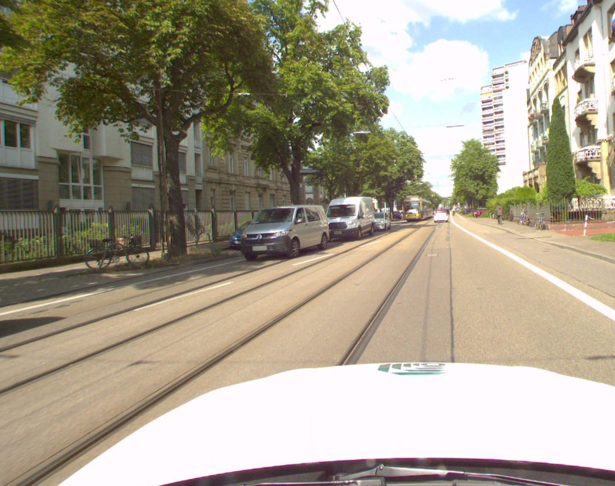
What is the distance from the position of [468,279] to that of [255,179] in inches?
1566

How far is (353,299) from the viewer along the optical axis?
719cm

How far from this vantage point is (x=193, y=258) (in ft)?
57.8

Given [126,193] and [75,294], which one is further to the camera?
[126,193]

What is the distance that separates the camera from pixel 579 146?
101 ft

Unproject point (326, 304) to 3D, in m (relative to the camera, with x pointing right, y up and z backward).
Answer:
(0.39, -1.00, -7.12)

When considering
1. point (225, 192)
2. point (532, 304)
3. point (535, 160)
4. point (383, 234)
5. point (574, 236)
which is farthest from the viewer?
point (535, 160)

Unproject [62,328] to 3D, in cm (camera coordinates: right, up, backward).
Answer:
(-346, -120, -731)

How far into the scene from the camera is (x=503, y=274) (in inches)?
337

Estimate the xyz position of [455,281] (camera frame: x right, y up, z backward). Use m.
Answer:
(3.09, -0.81, -8.28)

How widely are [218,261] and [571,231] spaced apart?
1628 centimetres

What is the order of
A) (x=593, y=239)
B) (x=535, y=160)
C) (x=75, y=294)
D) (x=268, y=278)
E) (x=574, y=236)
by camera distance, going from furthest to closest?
(x=535, y=160) → (x=574, y=236) → (x=593, y=239) → (x=75, y=294) → (x=268, y=278)

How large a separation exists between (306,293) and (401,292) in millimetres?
1864

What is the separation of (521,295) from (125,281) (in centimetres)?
1118

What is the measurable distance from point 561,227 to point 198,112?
725 inches

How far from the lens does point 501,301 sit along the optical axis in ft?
20.4

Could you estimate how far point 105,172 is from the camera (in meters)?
28.8

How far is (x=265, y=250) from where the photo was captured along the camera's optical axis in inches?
596

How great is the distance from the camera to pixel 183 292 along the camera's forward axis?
9.70 metres

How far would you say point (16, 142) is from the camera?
77.4 ft

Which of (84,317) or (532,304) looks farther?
(84,317)

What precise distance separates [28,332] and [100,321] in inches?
33.9

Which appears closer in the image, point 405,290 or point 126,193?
point 405,290
